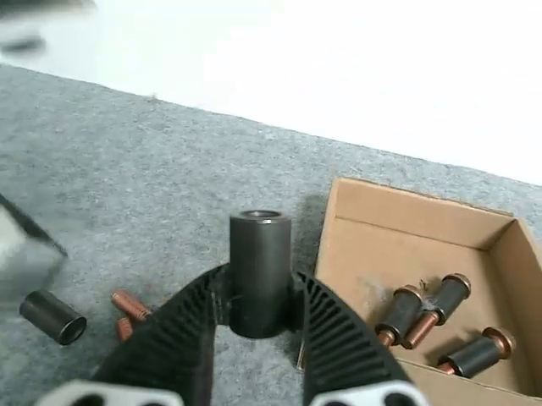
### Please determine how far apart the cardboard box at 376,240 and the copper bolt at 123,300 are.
19.7 centimetres

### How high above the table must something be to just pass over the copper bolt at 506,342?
1.8 centimetres

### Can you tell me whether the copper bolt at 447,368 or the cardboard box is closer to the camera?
the copper bolt

